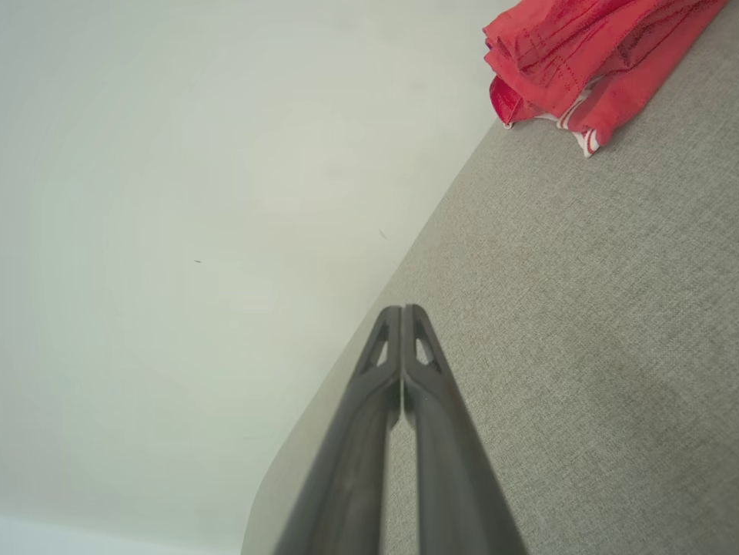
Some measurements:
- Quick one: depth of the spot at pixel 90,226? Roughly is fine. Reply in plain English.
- Maybe 618 mm.
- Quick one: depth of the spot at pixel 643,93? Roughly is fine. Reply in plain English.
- Maybe 203 mm.
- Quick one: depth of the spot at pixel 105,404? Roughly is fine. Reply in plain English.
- Maybe 778 mm.
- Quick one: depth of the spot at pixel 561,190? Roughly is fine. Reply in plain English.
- Maybe 255 mm.
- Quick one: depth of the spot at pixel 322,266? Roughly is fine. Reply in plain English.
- Maybe 648 mm.
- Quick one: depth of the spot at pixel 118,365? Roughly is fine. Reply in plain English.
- Maybe 738 mm.
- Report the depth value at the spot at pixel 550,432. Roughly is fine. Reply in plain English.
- Maybe 168 mm.
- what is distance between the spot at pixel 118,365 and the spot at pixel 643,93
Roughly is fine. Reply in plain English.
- 865 mm
